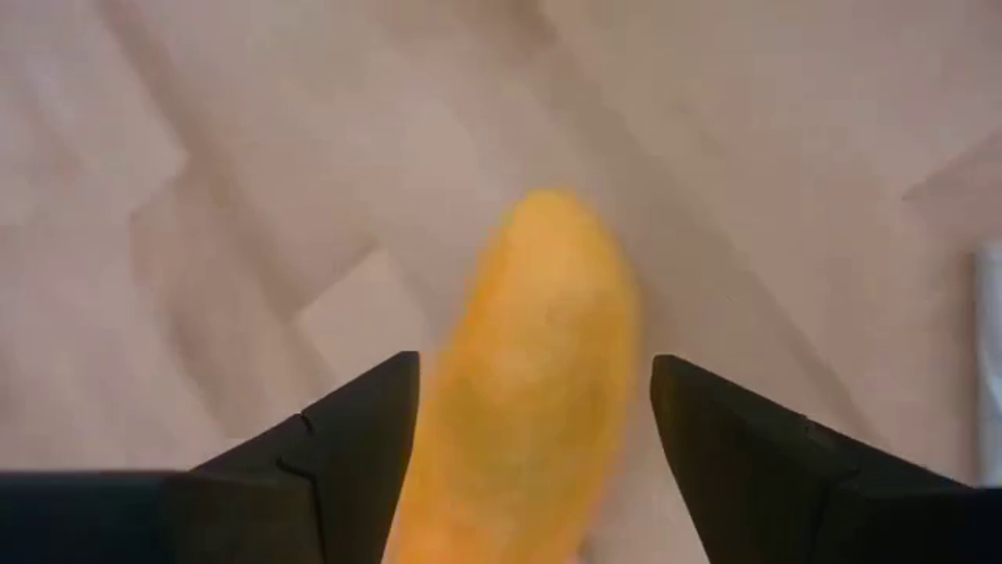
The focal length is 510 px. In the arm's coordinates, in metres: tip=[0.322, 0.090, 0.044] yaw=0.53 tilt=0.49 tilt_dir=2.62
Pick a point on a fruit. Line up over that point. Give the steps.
Fruit: at (533, 368)
Spot straight below the gripper: (568, 357)
Offset right in the picture ≈ -0.010 m
Offset up in the picture ≈ -0.003 m
Picture right, in the arm's axes = (cos(yaw), sin(yaw)) = (cos(0.53), sin(0.53)) = (0.863, 0.506)
Picture up, in the arm's axes = (-sin(yaw), cos(yaw)) = (-0.506, 0.863)
Move = offset right × picture right + offset up × picture up = -0.010 × (0.863, 0.506) + (-0.003) × (-0.506, 0.863) = (-0.007, -0.008) m
Target = tip + move = (0.322, 0.090) + (-0.007, -0.008) = (0.315, 0.082) m
Length of the move = √((-0.007)² + (-0.008)²) = 0.011 m
Lined up before the move (within 0.02 m)? 0.011 < 0.02, so yes
